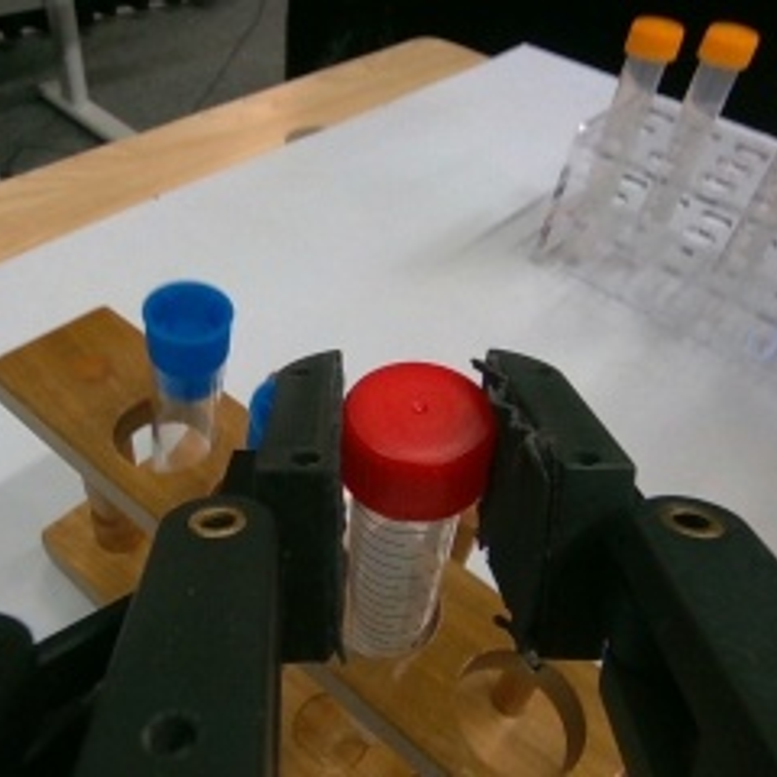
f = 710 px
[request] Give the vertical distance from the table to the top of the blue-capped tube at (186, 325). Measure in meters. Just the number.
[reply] 0.122
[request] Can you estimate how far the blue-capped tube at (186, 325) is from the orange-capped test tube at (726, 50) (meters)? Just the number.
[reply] 0.283
